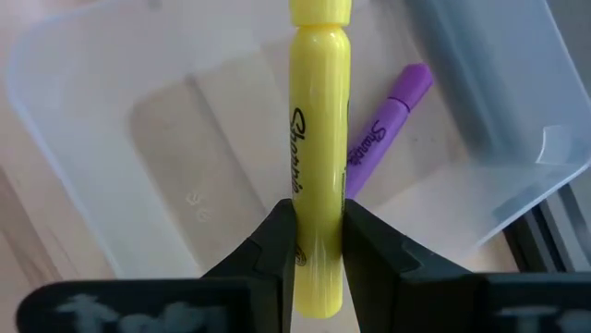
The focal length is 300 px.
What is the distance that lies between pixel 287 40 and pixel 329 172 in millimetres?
103

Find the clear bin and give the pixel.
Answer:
(138, 120)

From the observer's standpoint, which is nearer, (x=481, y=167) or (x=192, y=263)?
(x=192, y=263)

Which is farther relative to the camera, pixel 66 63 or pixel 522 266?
pixel 522 266

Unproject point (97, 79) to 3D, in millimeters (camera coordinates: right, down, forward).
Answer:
(-96, -42, 145)

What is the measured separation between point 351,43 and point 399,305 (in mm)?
152

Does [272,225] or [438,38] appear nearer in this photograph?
[272,225]

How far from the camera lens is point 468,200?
190 millimetres

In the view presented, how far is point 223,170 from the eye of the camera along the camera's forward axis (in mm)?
158

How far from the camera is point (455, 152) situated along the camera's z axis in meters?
0.188

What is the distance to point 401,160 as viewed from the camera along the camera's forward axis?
18.0 cm

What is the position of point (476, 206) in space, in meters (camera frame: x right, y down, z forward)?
(0.116, 0.026, 0.191)

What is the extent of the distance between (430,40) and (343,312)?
0.548ft

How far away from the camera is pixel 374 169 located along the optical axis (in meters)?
0.175

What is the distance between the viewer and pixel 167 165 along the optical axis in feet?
0.497

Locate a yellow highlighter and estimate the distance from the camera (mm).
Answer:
[318,158], 96 mm

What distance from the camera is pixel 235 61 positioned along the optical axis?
161 millimetres

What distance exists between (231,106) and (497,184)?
0.169 meters

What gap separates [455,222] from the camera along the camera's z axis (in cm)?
18.9
